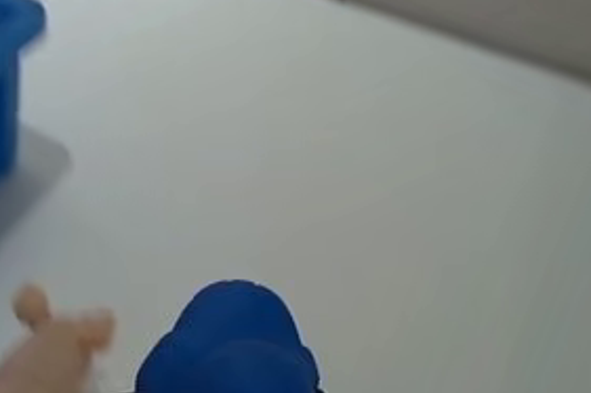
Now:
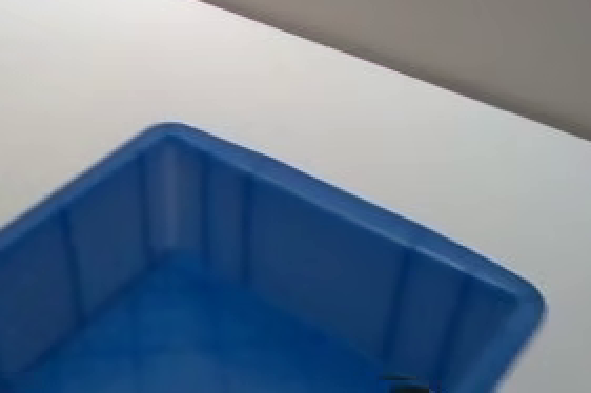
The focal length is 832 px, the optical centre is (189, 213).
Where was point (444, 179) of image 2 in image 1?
out of view
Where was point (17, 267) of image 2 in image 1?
out of view
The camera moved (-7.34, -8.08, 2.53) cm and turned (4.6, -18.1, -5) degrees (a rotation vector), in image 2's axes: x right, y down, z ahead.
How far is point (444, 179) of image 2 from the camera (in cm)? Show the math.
Match in image 1: out of view, so can't triangulate
Depth by eye ≈ 45.3 cm
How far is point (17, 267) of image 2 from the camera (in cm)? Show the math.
Match in image 1: out of view, so can't triangulate
Depth by eye ≈ 31.9 cm
